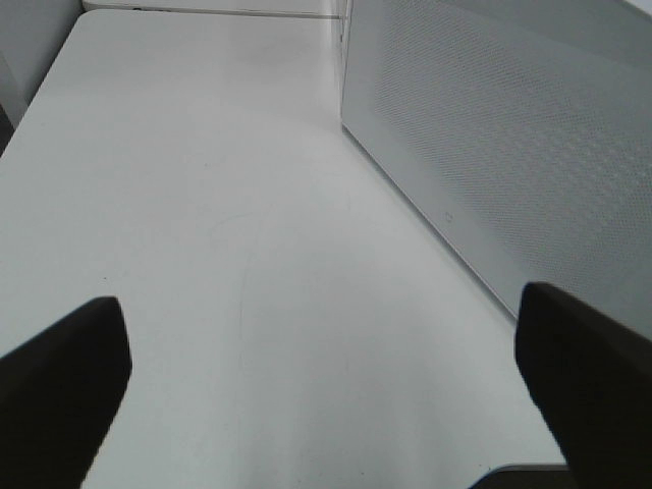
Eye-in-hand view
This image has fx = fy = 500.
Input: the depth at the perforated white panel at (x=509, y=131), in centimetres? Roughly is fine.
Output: approx. 34cm
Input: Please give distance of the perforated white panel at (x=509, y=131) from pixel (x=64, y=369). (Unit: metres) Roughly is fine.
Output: approx. 0.31m
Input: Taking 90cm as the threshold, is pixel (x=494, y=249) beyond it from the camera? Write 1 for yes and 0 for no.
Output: 0
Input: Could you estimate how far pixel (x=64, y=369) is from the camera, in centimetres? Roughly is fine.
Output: approx. 9cm
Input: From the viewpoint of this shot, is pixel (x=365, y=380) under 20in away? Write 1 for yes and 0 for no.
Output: 1
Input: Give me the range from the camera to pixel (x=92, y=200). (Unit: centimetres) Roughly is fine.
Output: approx. 46cm
